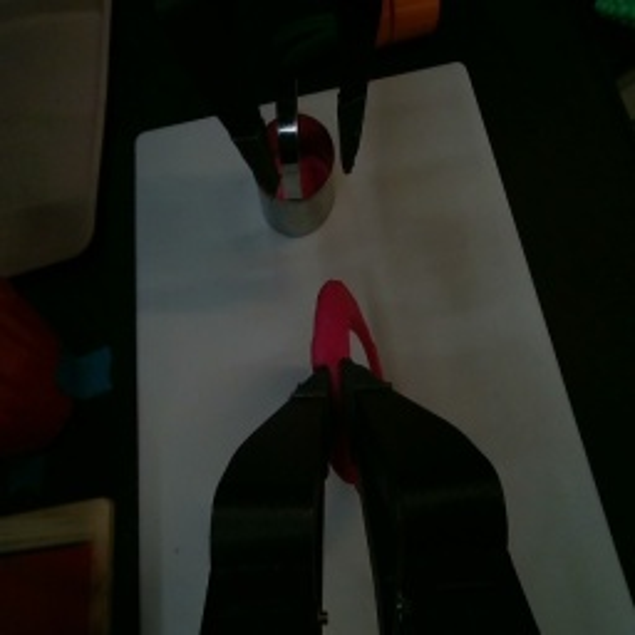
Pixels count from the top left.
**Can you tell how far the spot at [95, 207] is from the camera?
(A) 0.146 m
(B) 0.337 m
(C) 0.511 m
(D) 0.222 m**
(B)

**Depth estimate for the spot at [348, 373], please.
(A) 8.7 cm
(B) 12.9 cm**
(B)

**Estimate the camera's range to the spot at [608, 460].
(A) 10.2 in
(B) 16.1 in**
(A)

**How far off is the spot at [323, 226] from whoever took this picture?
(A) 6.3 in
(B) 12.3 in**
(B)

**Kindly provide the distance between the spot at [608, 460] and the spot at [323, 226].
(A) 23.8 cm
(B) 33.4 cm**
(A)

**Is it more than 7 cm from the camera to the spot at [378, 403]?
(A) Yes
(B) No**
(A)

